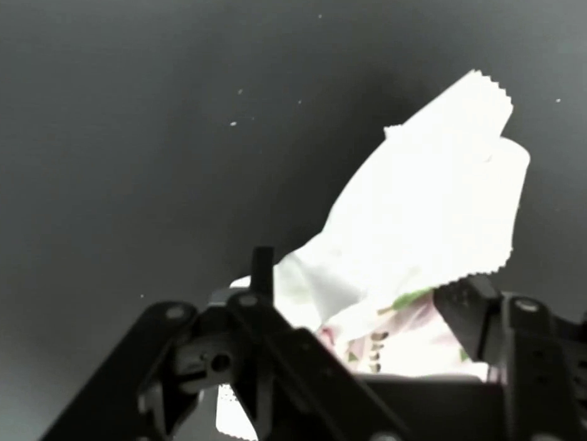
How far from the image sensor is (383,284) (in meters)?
0.15

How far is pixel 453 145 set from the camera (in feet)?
0.51

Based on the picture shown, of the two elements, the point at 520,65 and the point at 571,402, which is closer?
the point at 571,402

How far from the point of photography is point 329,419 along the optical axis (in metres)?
0.07

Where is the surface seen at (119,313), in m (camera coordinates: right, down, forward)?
(-0.087, 0.046, 0.225)

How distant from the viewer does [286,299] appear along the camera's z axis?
16.5cm

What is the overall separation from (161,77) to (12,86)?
6.5 centimetres

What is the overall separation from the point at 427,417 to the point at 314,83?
0.13 m

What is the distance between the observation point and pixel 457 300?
0.15 m

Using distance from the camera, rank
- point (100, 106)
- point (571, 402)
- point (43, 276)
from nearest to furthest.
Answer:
point (571, 402)
point (100, 106)
point (43, 276)

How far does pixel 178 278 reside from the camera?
216 millimetres

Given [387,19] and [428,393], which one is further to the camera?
[387,19]

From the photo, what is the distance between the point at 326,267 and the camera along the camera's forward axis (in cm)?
16.6

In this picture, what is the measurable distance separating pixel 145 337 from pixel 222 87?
0.373 feet

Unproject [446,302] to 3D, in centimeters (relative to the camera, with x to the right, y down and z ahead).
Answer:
(5.2, 2.8, 15.9)

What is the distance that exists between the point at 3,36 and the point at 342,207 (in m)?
0.15

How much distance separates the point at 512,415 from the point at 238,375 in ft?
0.22

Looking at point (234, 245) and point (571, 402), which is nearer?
point (571, 402)

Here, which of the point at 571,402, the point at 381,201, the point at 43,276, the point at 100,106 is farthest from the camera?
the point at 43,276

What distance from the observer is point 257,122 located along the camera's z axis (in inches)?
7.41

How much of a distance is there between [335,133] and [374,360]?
90 millimetres

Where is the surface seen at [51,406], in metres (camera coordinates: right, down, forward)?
(-0.134, 0.103, 0.249)

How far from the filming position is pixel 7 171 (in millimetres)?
202
